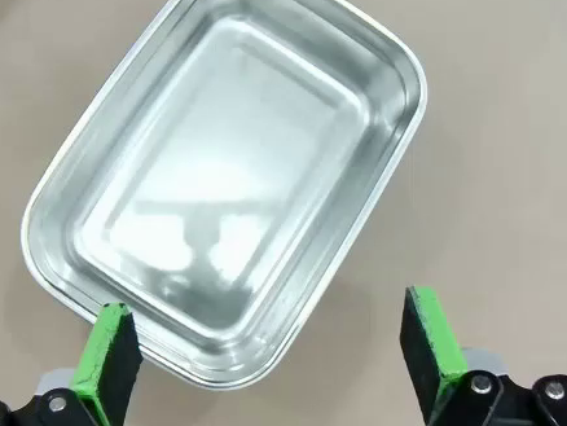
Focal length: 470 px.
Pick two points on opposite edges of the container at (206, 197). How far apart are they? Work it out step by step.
Physical size ≈ 12.9 cm
Opposite edges: (102, 88), (350, 244)
Size in pixels = √((350 − 102)² + (244 − 88)²) = 293 px
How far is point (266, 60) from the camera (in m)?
0.261
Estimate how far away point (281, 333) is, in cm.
20.4
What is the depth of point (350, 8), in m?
0.211
